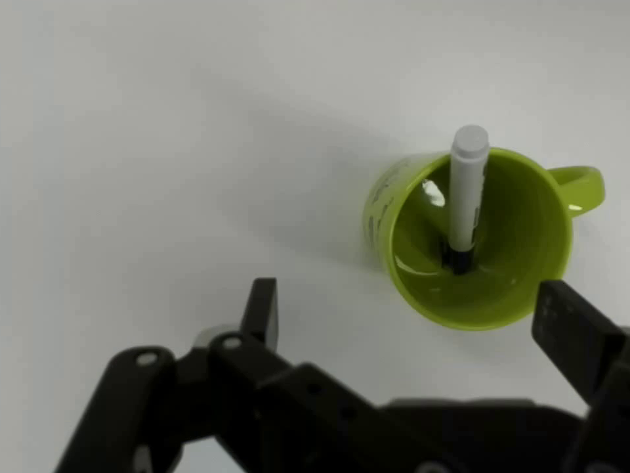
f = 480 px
Prompt: what is distance between the mug near 526,223 and the marker near 466,197
Use cm. No need to be exact.
Response: 6 centimeters

Prompt: Distance from camera to the marker near 466,197: does it exceed 30 centimeters?
Response: no

Prompt: From the camera, how far is the surface at 163,270 in cm? No need to be exact.
Response: 31 centimeters

Prompt: The mug near 526,223 — depth in cm? No need to be exact.
Response: 25 centimeters

Prompt: What's the z-distance of the surface at 98,224 from the camera in cm? No need to be exact.
Response: 31 centimeters

Prompt: How far from the camera would you say the surface at 456,49 is in cm? No need to be exact.
Response: 30 centimeters

Prompt: The surface at 456,49 to the surface at 292,224, how far in cm? No need to be exact.
Response: 15 centimeters

Prompt: Estimate the camera's range to the surface at 70,330. Use cm. No need to be exact.
Response: 32 centimeters

